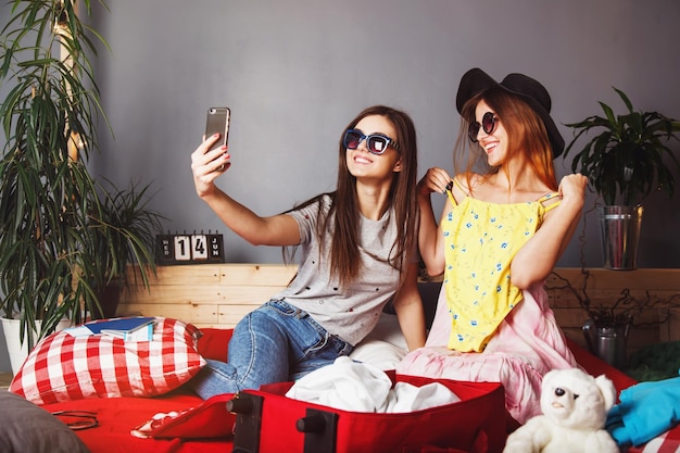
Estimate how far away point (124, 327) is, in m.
2.146
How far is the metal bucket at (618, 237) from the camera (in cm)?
290.8
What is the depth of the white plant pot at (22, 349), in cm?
291.6
